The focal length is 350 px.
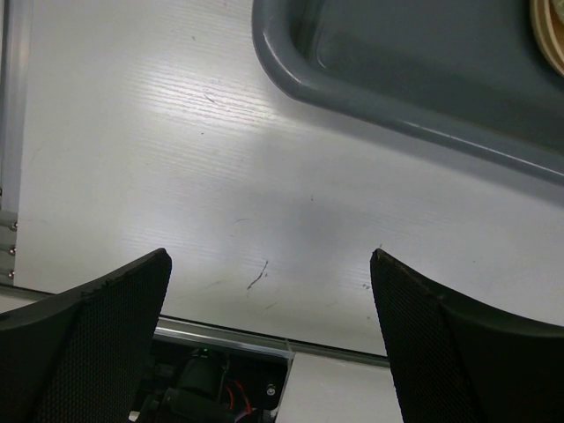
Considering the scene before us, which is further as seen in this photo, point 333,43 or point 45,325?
point 333,43

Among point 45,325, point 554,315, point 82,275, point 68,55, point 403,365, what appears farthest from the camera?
point 554,315

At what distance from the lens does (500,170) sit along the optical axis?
0.372 meters

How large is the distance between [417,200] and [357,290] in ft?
0.397

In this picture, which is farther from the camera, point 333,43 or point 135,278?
point 333,43

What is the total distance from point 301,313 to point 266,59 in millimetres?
287

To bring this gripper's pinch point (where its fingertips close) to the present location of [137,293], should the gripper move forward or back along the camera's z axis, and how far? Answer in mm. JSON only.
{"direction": "back", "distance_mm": 36}

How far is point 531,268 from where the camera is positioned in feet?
1.311

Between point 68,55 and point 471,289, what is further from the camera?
point 471,289

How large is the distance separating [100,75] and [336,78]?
250 millimetres

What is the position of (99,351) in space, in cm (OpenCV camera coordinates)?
(-4.9, 3.6, 9.1)

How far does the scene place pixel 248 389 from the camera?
1.364 feet

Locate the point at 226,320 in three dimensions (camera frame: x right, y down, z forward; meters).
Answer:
(-0.065, 0.122, 0.400)

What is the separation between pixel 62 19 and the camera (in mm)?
323

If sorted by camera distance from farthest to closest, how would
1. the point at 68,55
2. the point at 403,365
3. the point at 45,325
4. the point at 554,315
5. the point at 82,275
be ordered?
1. the point at 554,315
2. the point at 82,275
3. the point at 68,55
4. the point at 403,365
5. the point at 45,325

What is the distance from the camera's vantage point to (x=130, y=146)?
0.352 m

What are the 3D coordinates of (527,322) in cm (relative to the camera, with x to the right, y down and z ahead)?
(5.2, 2.3, 7.2)

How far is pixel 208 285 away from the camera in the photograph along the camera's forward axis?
15.35 inches

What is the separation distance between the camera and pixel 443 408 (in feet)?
0.267

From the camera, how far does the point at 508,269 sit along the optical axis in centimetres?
39.9

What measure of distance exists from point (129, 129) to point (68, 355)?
1.025ft

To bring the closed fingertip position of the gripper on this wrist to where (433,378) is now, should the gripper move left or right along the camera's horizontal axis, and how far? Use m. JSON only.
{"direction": "right", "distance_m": 0.044}

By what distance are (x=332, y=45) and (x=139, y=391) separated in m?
0.327

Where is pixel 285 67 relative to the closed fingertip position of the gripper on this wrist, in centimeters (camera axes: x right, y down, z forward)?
(0.8, -10.4, 5.6)

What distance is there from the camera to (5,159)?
358 millimetres

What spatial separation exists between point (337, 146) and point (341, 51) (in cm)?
9.2

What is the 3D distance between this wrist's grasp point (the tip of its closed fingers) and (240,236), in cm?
23.2
